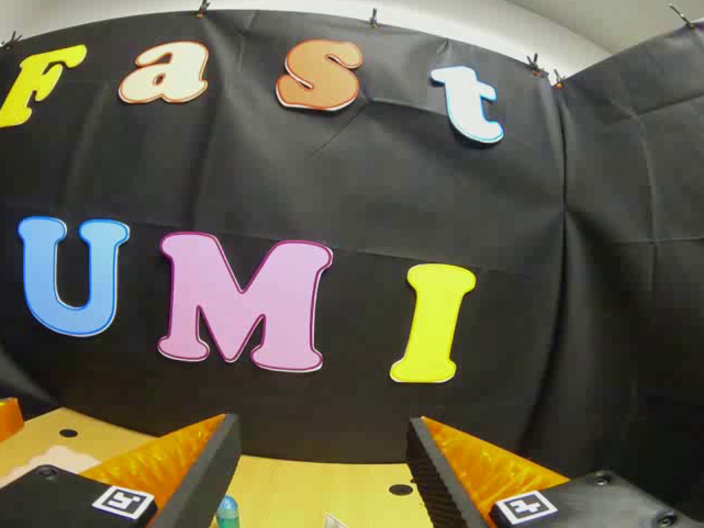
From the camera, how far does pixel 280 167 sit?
71.5cm

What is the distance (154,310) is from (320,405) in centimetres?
43.9

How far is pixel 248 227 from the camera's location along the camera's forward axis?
0.700 metres

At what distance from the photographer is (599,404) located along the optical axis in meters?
0.646

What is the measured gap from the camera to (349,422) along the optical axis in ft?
2.442

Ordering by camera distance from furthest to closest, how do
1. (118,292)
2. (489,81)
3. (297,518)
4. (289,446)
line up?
(489,81)
(289,446)
(118,292)
(297,518)

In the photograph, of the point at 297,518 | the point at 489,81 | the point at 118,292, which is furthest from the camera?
the point at 489,81

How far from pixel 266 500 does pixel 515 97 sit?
1.321 m

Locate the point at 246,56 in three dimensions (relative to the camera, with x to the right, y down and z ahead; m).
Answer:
(-0.255, -0.601, 0.721)

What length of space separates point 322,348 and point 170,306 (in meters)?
0.341

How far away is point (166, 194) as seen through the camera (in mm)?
671

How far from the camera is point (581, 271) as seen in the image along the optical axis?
2.536 feet

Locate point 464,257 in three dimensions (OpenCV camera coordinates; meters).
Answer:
(0.255, -0.017, 0.774)

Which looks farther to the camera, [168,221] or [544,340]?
[544,340]

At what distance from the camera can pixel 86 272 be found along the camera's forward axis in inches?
24.49

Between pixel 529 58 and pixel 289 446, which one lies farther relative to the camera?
pixel 529 58

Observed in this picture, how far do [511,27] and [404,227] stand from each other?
1.019 meters

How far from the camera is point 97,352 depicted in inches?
25.50

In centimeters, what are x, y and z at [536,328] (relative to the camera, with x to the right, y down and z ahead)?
(47.6, 18.6, 80.5)

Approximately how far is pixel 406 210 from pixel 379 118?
0.839 ft

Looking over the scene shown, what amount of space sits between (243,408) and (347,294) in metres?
0.382

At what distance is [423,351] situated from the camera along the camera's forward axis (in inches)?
29.85

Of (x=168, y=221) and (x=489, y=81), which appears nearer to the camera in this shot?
(x=168, y=221)
